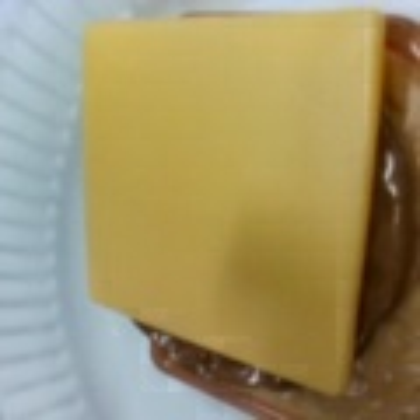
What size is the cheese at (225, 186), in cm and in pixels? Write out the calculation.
Physical size: about 6.1 cm
Opposite edges: (216, 347), (236, 19)
Apparent size = sqrt((236 - 216)^2 + (347 - 19)^2) = 329 px
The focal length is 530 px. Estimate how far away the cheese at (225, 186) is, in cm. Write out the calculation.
Depth = focal length * physical size / apparent size = 530 * 6.1 / 329 = 9.8 cm
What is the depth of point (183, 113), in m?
0.098
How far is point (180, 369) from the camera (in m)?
0.124
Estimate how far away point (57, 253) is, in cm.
15.6
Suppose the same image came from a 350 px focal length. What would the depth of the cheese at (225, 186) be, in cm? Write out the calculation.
Depth = focal length * physical size / apparent size = 350 * 6.1 / 329 = 6.5 cm
